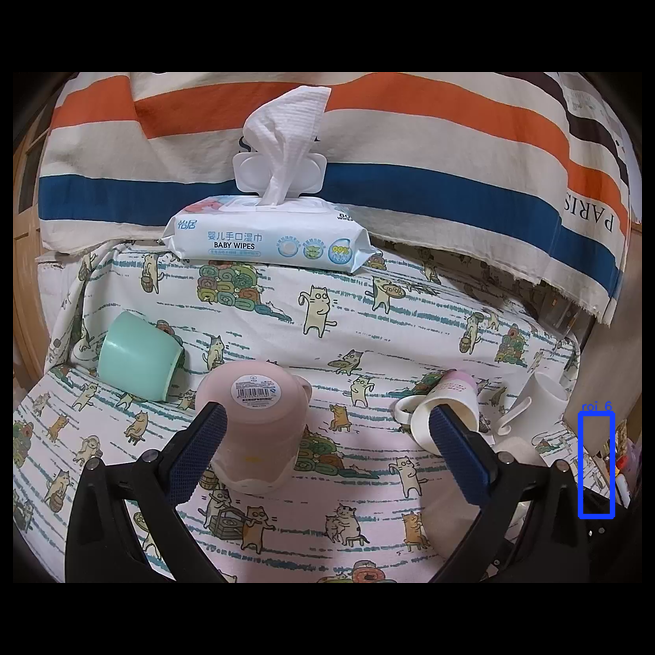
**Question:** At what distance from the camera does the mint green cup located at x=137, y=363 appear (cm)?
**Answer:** 20.1 cm

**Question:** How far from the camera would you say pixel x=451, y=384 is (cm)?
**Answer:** 25.6 cm

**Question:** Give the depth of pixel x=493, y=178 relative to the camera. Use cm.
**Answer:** 20.6 cm

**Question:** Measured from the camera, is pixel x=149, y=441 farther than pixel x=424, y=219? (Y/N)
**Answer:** N

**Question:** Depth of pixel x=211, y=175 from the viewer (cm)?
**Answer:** 23.7 cm

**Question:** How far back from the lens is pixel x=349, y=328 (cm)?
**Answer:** 25.1 cm

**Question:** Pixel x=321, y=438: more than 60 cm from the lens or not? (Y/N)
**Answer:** N

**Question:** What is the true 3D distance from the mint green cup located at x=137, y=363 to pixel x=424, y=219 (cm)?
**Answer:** 38.6 cm

